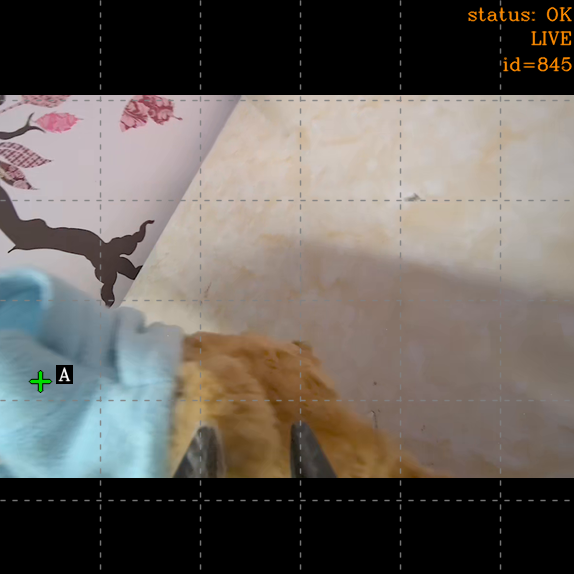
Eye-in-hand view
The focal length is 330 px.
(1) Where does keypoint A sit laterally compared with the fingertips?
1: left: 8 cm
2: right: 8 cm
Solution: 1
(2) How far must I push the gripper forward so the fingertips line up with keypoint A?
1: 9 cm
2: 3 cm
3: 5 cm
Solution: 2
